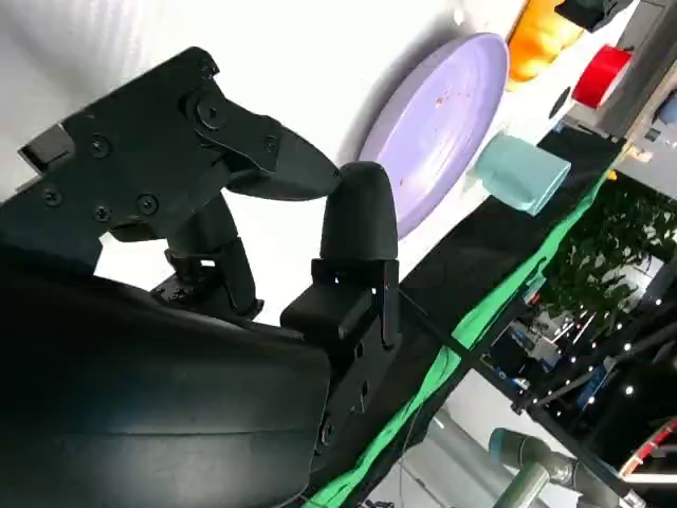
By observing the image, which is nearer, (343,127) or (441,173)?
(343,127)

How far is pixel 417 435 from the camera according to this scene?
1.275 m

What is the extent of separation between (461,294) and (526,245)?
20.2 cm

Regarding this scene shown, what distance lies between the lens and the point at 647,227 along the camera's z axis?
3.530m

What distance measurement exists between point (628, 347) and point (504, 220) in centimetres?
527.3

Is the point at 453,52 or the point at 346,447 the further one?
the point at 346,447

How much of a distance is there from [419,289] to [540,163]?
51.1 centimetres

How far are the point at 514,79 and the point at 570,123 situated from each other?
2.759 ft

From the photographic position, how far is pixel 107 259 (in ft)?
0.641

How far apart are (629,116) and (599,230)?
222.8 centimetres

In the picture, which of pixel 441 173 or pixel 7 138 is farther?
pixel 441 173

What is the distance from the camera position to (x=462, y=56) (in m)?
0.316

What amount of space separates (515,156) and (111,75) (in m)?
0.484

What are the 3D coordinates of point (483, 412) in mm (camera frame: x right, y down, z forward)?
(579, 617, 1647)

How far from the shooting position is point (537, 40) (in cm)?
37.1

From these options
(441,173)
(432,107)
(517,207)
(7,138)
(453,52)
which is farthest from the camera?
(517,207)

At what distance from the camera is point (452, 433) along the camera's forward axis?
154.7 cm

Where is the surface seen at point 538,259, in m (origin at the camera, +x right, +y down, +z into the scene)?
(0.536, 0.005, 1.107)

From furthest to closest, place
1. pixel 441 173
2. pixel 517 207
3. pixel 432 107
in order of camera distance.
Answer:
pixel 517 207
pixel 441 173
pixel 432 107

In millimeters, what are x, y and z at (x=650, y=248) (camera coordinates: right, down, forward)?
(2775, -87, 3659)

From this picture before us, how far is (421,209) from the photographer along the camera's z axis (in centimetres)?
43.3

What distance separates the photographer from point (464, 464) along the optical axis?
59.77 inches

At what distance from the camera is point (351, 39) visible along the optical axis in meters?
0.227
